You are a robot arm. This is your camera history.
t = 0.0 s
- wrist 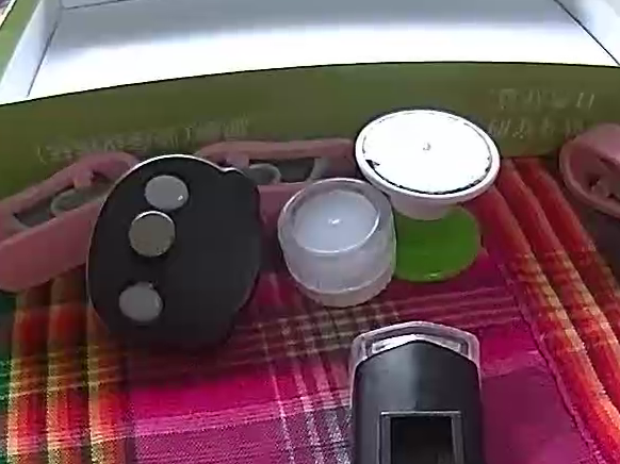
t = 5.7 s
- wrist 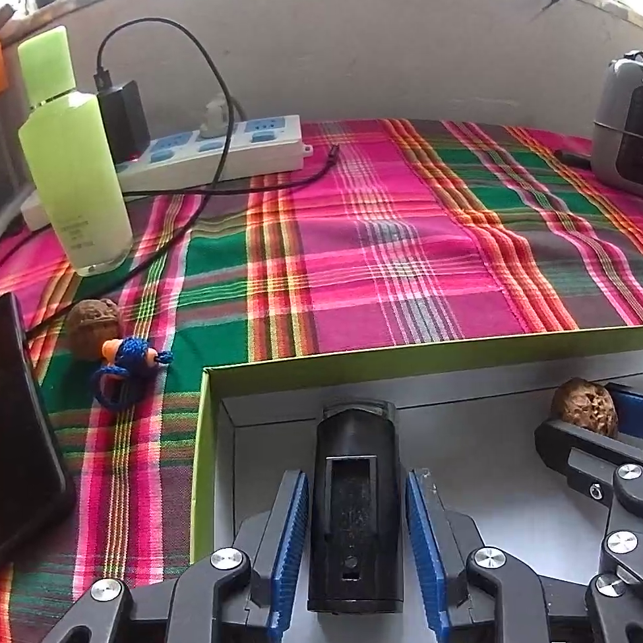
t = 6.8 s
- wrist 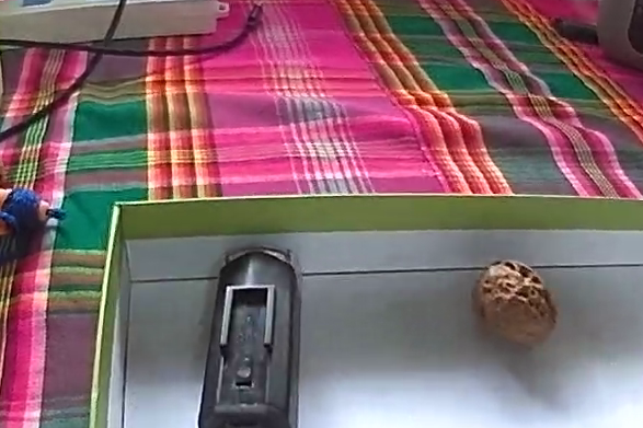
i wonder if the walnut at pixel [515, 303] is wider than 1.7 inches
No

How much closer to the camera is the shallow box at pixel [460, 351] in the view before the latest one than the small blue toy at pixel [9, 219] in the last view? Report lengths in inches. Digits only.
3.9

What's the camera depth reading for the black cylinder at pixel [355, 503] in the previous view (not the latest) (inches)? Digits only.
4.2

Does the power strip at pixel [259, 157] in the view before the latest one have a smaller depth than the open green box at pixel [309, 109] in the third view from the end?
No

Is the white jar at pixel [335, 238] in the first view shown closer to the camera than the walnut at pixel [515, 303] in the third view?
Yes

